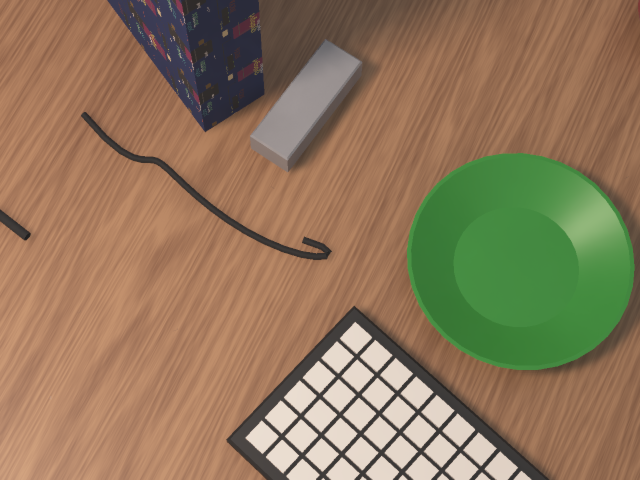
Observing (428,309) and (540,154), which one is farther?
(540,154)

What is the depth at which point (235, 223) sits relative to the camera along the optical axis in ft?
2.953

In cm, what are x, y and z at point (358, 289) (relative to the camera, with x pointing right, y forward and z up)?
(2.8, 89.1, -3.6)

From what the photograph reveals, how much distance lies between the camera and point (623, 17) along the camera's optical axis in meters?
0.964

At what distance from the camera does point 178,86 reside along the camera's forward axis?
35.90 inches

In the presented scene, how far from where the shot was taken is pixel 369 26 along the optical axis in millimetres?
958

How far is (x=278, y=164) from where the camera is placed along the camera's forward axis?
91.5cm

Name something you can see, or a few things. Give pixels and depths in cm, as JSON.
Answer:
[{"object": "block", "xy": [306, 105], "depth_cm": 90.8}]

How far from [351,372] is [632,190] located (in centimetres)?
25.5

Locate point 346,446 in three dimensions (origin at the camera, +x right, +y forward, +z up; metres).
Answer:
(0.018, 0.841, -0.141)

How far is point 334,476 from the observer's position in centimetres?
83.1

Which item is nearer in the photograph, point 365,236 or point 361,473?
point 361,473

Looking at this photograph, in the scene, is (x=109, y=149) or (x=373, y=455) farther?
(x=109, y=149)

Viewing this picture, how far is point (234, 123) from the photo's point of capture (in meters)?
0.931

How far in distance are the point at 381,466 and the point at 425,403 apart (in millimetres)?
54

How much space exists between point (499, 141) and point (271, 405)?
0.870 feet

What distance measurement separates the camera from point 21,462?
2.781 feet

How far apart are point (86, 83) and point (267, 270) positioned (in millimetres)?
204
